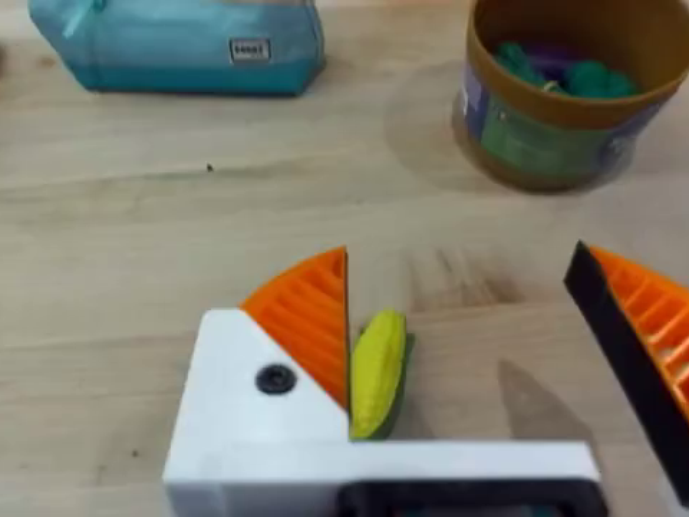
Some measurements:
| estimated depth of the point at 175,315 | 331 mm |
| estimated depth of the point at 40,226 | 322 mm |
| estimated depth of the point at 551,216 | 317 mm |
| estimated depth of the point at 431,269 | 324 mm |
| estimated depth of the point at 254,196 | 316 mm |
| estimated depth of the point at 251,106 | 306 mm |
